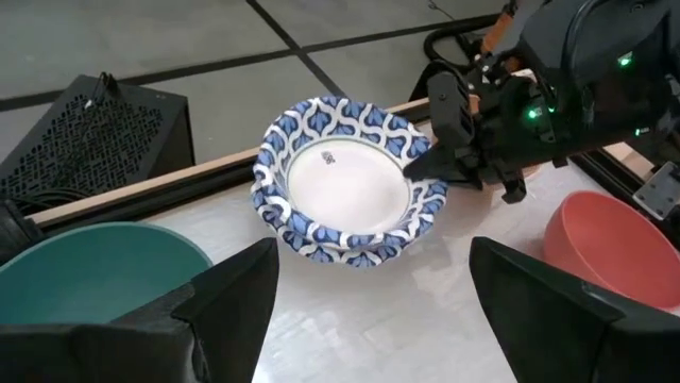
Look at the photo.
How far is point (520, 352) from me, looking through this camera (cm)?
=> About 8.2 cm.
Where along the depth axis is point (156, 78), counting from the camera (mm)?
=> About 1643 mm from the camera.
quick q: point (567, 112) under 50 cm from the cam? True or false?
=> True
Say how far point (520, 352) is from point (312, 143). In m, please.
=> Somewhere around 0.336 m.
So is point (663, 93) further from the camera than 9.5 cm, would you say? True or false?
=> True
